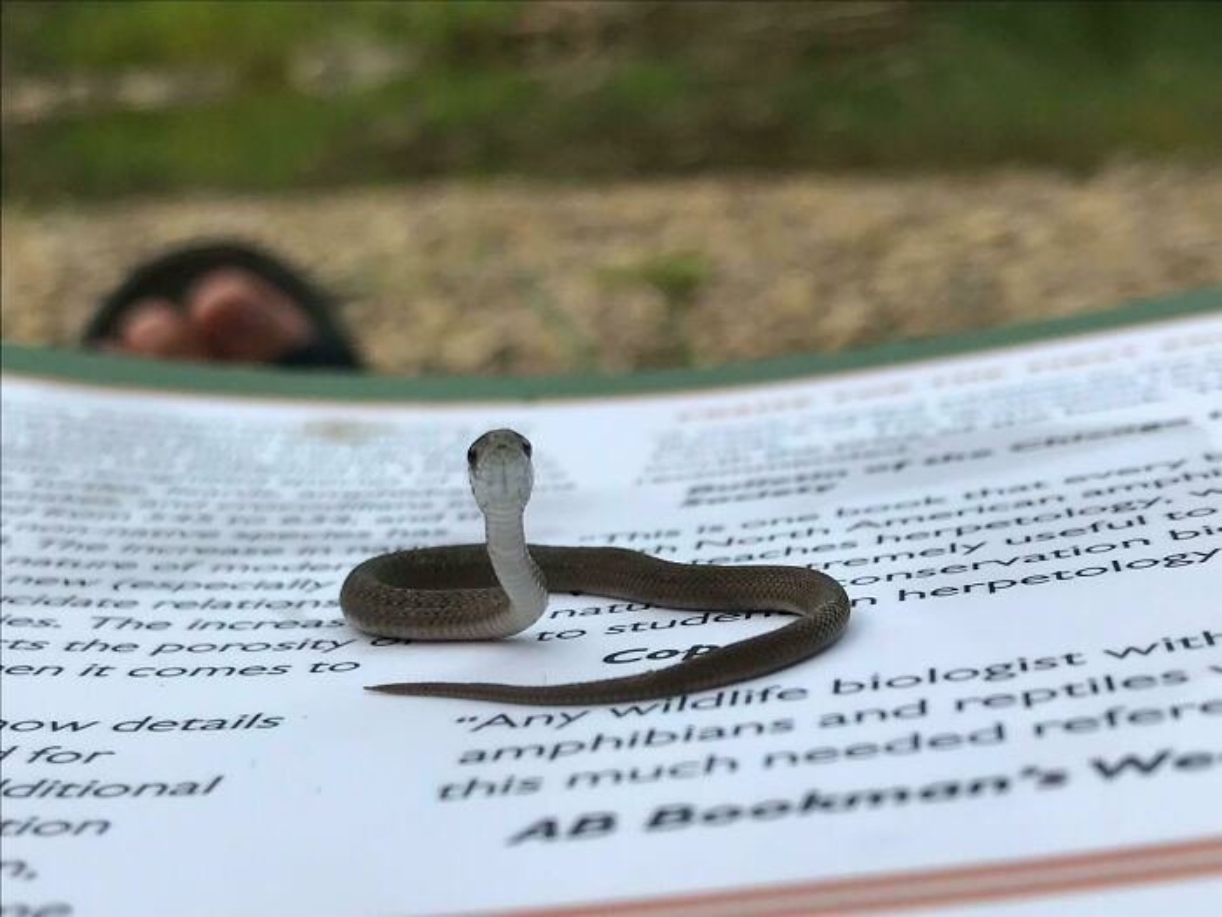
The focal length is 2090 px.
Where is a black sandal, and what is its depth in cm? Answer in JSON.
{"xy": [222, 257], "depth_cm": 98.0}
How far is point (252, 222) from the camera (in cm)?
120.5
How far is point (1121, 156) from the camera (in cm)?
117.7
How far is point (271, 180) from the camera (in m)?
1.25
